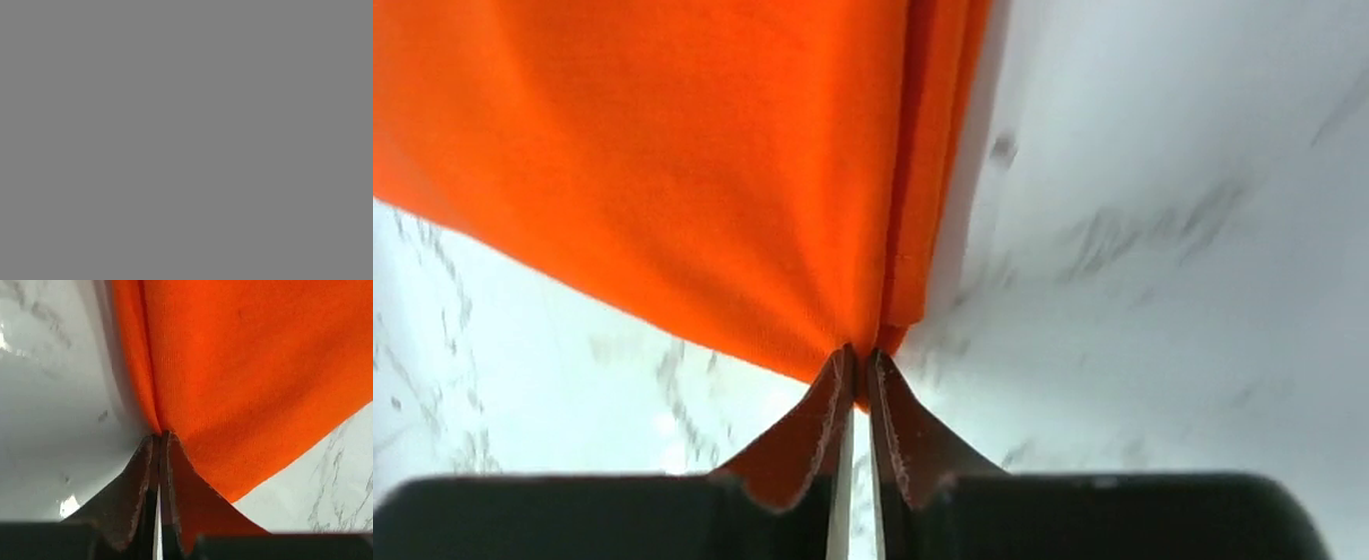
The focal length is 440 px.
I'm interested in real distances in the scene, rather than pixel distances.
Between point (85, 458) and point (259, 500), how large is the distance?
4.48 inches

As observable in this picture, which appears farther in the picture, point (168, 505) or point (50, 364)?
point (50, 364)

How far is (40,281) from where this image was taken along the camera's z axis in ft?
0.35

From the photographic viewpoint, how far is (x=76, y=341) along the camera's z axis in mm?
120

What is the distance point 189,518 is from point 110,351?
0.213ft

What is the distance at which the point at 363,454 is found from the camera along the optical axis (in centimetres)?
30.1

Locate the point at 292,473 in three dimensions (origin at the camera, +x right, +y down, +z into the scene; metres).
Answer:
(0.055, 0.028, 0.238)

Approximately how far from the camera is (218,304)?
0.14 metres

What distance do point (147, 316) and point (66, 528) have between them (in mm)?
105

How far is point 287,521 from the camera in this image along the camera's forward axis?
0.840ft

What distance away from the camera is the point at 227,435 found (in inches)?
6.70

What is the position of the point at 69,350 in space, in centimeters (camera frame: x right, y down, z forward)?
(-3.2, -1.9, 12.0)

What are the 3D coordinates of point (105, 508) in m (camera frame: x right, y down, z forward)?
(-0.016, 0.017, 0.085)

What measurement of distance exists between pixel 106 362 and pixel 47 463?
0.04 meters

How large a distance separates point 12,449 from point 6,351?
1.10 inches

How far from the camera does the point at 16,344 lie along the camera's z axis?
0.11 meters

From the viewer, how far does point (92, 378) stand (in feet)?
0.42

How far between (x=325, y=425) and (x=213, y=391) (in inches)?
3.47

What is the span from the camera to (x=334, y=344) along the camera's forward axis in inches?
7.84

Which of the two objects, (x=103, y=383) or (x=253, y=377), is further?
(x=253, y=377)

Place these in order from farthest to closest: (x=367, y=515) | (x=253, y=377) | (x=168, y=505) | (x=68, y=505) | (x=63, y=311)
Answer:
1. (x=367, y=515)
2. (x=253, y=377)
3. (x=68, y=505)
4. (x=63, y=311)
5. (x=168, y=505)

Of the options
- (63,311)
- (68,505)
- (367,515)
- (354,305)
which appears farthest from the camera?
(367,515)

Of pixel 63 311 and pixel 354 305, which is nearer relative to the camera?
pixel 63 311
